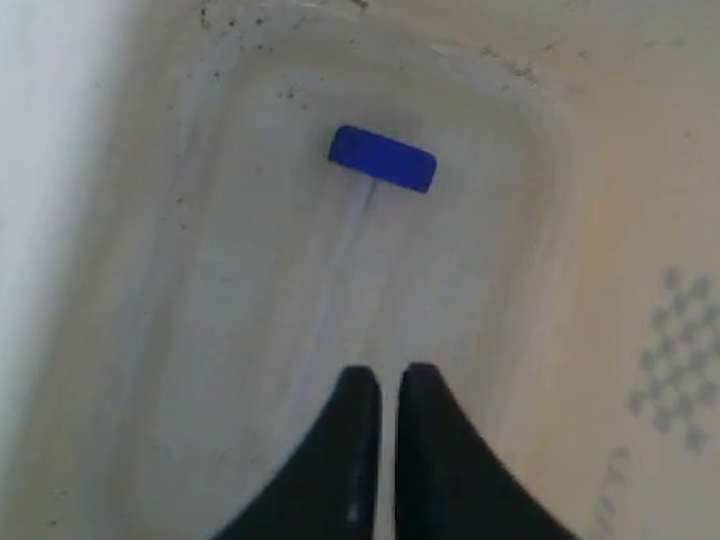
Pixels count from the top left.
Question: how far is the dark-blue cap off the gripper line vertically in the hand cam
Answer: up: 0.1 inches

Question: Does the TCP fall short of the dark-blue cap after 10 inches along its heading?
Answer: nope

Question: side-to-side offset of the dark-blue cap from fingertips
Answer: left: 0.1 inches

